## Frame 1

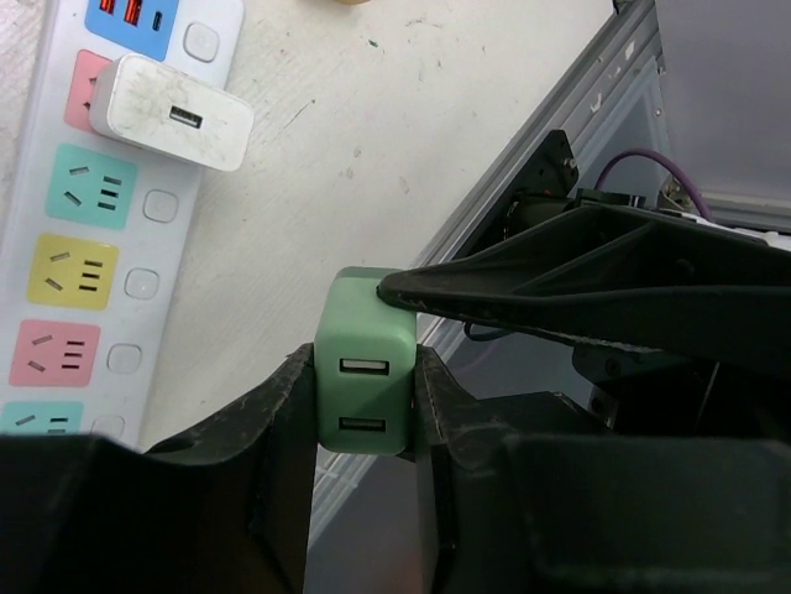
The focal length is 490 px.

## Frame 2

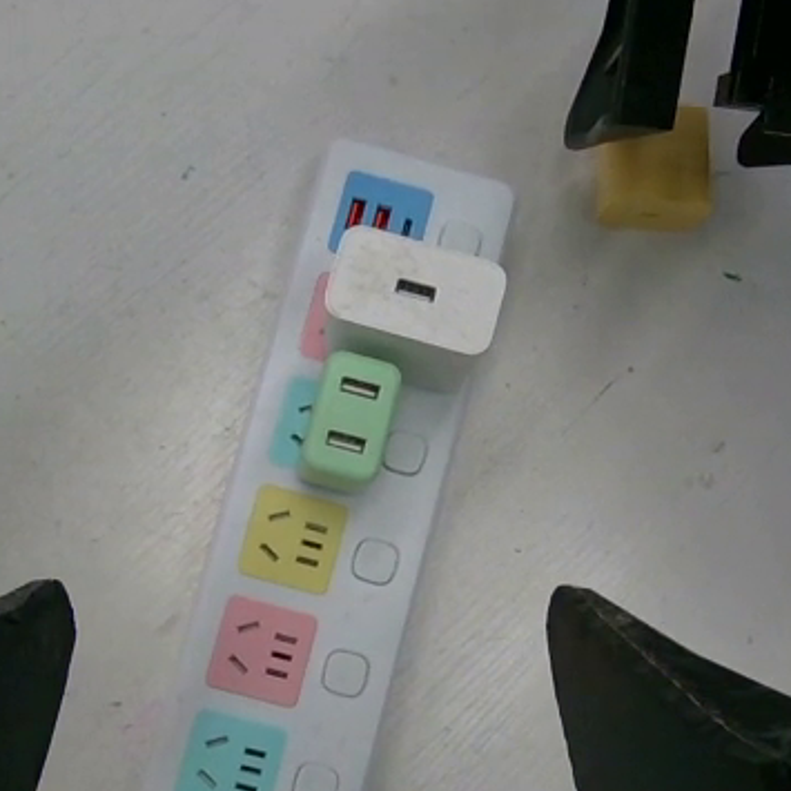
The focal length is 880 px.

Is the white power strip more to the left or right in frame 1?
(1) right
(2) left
2
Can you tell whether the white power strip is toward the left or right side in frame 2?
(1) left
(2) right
1
